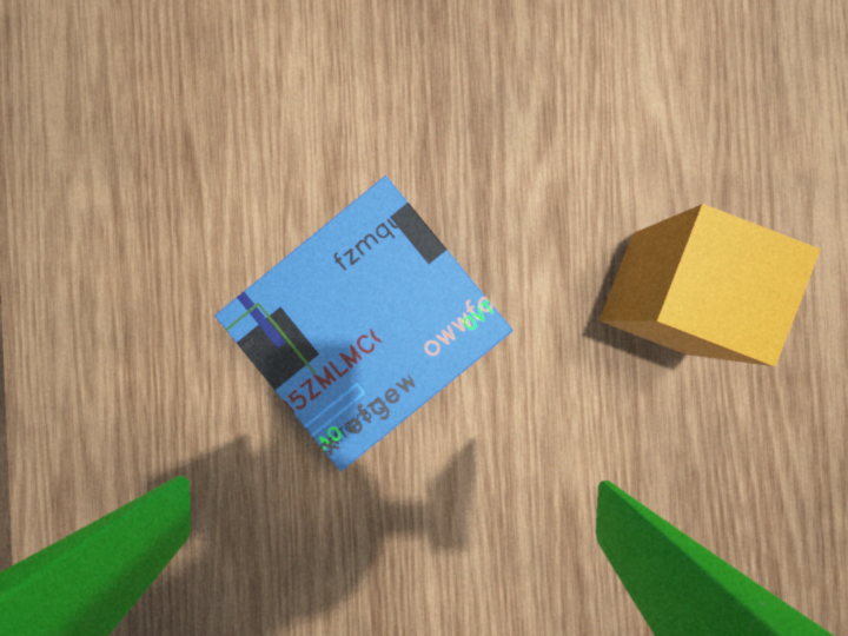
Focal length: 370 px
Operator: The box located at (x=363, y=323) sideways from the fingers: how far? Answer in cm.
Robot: To line the gripper up with the box located at (x=363, y=323), it needs to move 1.8 cm left.
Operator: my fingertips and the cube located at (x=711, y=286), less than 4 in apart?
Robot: no
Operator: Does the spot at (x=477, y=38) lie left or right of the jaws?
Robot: To bring the tool in line with the spot at (x=477, y=38), nudge it right.
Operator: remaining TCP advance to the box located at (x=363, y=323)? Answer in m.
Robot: The remaining forward travel before the fingers are even with the box located at (x=363, y=323) is 0.072 m.
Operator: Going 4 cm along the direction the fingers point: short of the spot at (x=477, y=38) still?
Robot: yes
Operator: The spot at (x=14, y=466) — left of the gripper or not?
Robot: yes
